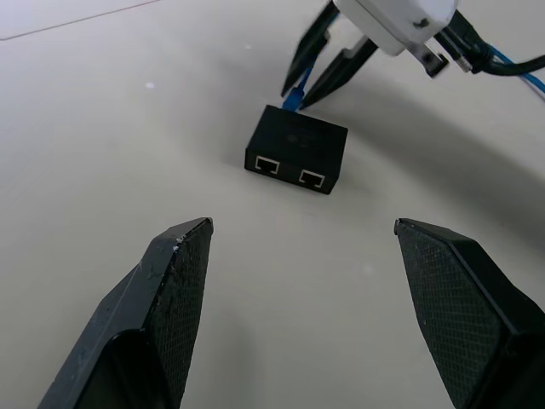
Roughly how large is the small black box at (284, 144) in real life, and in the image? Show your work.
Physical size ~ 5.4 cm
Endpoints: (253, 135), (341, 162)
Apparent size = sqrt((341 - 253)**2 + (162 - 135)**2) = 92 px
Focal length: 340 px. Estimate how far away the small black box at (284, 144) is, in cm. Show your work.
Depth = focal length * physical size / apparent size = 340 * 5.4 / 92 = 20.0 cm
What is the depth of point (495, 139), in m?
0.259
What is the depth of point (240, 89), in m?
0.238
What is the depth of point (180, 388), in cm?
7.1
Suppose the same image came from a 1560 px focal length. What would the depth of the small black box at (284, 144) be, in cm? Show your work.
Depth = focal length * physical size / apparent size = 1560 * 5.4 / 92 = 91.6 cm
